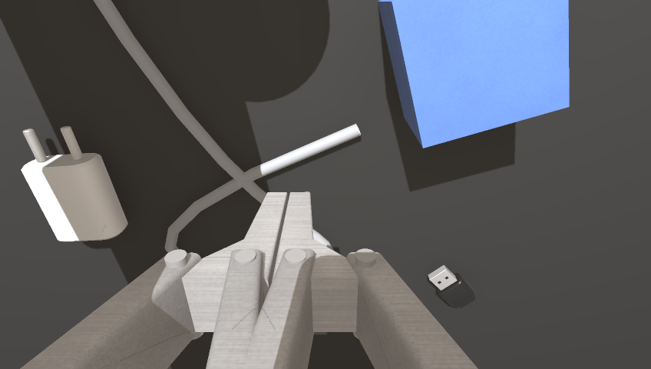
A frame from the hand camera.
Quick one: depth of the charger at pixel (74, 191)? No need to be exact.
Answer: 18 centimeters
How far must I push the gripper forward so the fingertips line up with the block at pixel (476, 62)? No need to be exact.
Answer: 3 centimeters
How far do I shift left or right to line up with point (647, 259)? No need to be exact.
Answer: Right: 20 centimeters
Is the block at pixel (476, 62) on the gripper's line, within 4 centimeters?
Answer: No
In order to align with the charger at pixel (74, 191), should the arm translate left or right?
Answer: Left
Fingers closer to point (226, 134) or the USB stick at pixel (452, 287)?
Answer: Point (226, 134)
